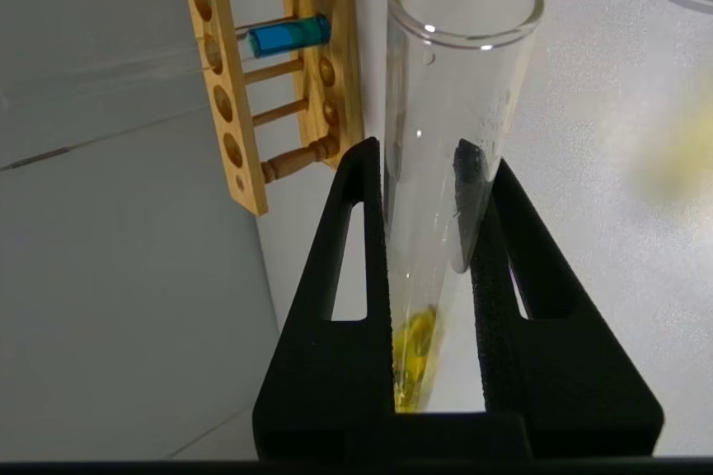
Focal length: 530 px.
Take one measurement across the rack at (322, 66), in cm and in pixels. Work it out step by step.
Physical size ≈ 9.4 cm
Opposite edges: (199, 51), (355, 18)
Size in the image = √((355 − 199)² + (51 − 18)²) = 159 px
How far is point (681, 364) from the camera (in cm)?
23.2
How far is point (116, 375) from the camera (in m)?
0.575
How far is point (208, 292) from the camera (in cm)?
61.6
